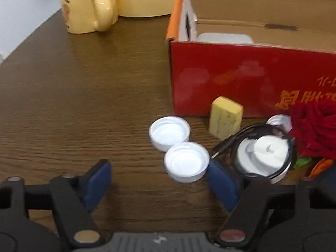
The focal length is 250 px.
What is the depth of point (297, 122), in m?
0.16
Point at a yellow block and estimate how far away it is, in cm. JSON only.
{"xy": [226, 117], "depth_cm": 17.4}
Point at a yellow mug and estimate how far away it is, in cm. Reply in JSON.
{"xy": [89, 5], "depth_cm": 35.0}
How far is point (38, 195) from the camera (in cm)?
8.8
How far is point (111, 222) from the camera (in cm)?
14.3
